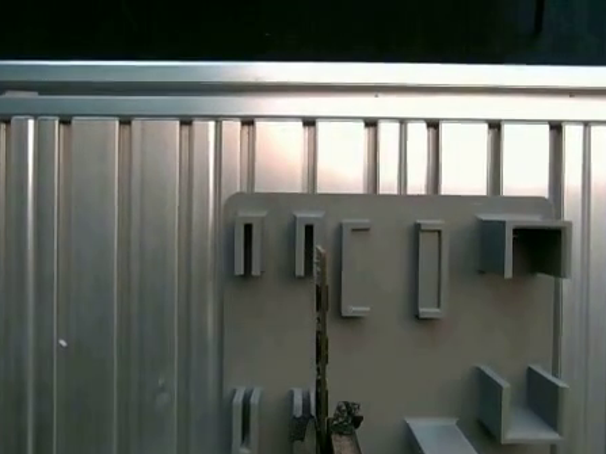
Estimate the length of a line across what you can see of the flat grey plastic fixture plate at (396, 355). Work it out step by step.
Real span: about 20.6 cm
Opposite edges: (224, 332), (551, 350)
Span in the image = sqrt((551 - 224)^2 + (350 - 332)^2) = 327 px
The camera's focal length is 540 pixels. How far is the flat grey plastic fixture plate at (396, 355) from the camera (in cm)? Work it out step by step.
Depth = focal length * real span / span in the image = 540 * 20.6 / 327 = 34.0 cm
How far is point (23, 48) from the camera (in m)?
1.171
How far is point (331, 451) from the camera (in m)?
0.131
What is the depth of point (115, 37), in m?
1.163
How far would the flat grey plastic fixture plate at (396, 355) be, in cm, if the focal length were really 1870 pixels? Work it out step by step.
Depth = focal length * real span / span in the image = 1870 * 20.6 / 327 = 117.8 cm
